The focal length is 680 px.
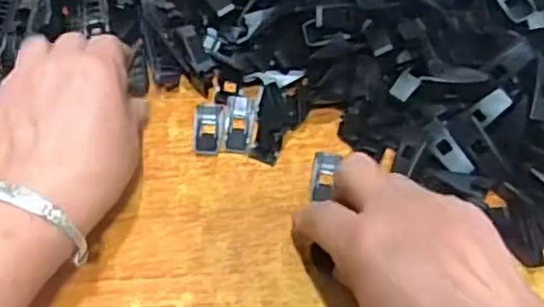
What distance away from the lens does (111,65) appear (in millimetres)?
364

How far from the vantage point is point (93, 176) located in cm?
33.9

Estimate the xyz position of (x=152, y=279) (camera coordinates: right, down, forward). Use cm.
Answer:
(-6.6, 7.0, 37.8)

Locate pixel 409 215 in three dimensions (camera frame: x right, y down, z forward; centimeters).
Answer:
(6.3, 2.8, 31.5)

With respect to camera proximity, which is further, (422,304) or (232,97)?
(232,97)

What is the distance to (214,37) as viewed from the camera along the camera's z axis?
1.527ft

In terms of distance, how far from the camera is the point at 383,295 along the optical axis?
0.996ft

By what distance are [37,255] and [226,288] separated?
113mm

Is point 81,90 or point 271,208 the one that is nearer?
point 81,90

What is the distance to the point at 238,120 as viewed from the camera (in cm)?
45.0

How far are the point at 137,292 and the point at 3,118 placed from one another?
4.64 inches

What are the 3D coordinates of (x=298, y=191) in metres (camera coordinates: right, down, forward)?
(0.016, 0.023, 0.424)

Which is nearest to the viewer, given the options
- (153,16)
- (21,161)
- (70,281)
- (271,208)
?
(21,161)

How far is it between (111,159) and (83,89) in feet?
0.134

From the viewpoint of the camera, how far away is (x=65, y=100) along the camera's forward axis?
0.349m

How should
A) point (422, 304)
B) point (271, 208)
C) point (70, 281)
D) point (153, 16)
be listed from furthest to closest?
1. point (153, 16)
2. point (271, 208)
3. point (70, 281)
4. point (422, 304)

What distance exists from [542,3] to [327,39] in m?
0.144

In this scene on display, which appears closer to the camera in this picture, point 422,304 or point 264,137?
point 422,304

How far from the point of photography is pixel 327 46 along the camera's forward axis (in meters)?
0.439

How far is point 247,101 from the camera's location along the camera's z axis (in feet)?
1.487

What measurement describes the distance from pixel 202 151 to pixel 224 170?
0.021 m

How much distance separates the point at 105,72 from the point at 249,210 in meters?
0.120

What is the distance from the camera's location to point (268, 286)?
38.4 cm
